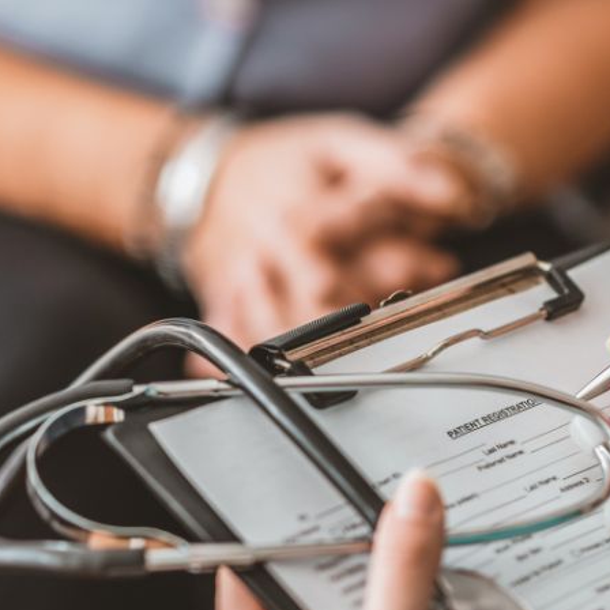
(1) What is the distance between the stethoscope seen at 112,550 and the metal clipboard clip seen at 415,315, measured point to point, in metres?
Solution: 0.152 m
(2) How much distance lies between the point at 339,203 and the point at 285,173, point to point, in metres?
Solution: 0.036 m
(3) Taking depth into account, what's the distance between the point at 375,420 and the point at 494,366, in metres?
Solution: 0.054 m
